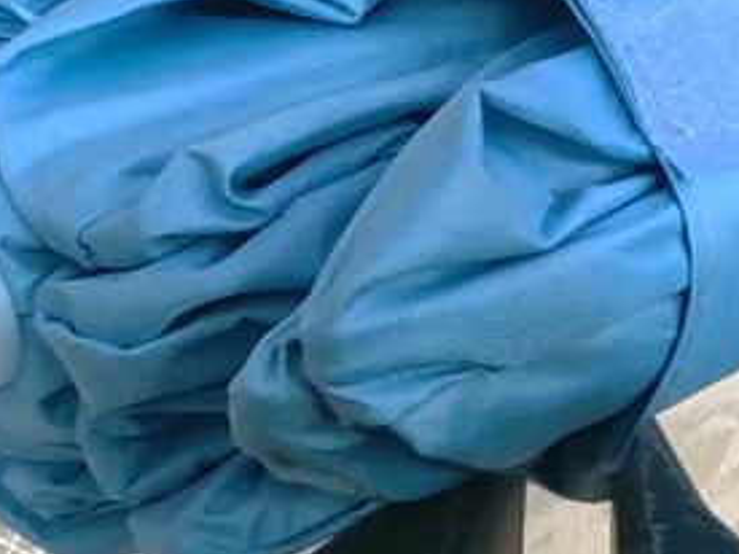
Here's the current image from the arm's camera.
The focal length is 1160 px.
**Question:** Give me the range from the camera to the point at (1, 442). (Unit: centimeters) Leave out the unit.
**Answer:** 11.4

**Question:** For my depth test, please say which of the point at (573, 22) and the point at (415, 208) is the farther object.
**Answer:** point at (573, 22)

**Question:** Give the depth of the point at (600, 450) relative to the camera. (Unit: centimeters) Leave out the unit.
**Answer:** 10.3

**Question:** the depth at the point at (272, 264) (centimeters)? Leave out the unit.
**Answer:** 9.6

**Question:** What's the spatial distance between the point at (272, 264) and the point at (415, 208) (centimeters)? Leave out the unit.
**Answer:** 1.5

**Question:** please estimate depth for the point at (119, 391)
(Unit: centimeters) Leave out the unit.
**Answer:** 9.8

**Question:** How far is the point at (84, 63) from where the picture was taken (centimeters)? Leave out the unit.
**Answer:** 10.4

